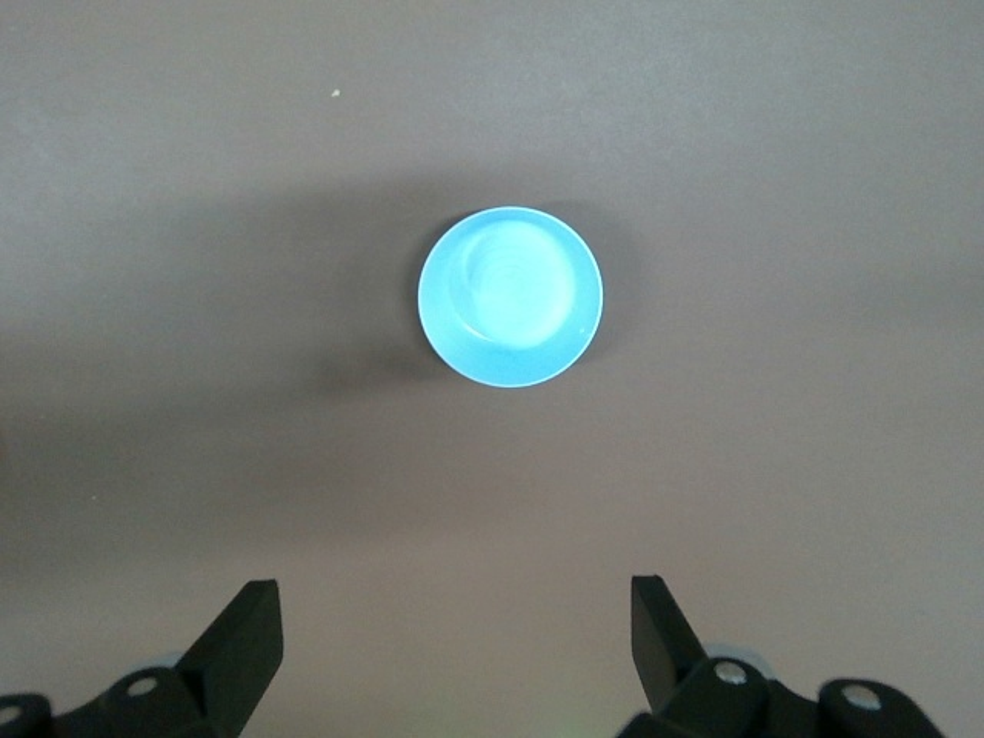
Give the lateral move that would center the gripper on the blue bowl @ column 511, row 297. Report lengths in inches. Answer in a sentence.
I'd say 1.0 inches right.
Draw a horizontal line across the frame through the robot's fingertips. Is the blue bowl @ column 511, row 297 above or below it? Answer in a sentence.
The blue bowl @ column 511, row 297 appears above the robot's fingertips in the frame.
